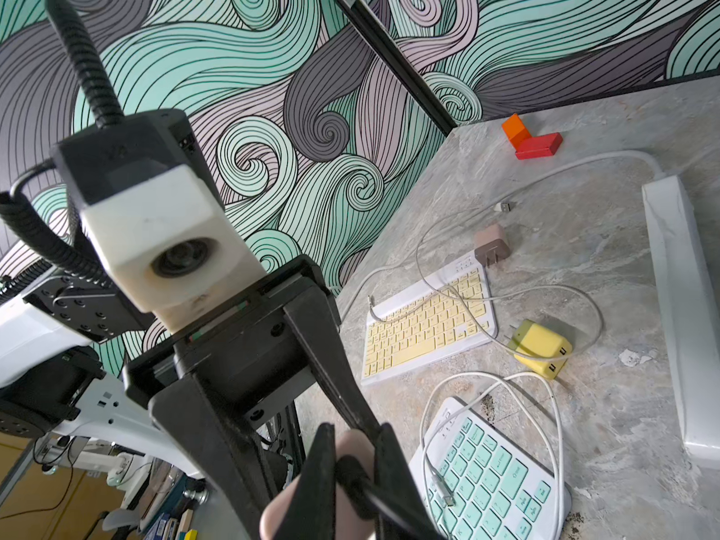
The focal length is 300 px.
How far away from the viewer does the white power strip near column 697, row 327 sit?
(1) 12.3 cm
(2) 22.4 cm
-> 2
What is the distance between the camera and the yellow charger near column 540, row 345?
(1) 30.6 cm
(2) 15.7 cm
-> 1
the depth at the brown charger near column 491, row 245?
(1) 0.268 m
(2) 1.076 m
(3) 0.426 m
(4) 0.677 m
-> 3
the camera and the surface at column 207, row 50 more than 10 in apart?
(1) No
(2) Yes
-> 2
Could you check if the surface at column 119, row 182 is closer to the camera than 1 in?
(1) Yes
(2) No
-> 2
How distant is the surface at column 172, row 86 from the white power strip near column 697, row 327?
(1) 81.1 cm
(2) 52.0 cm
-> 1
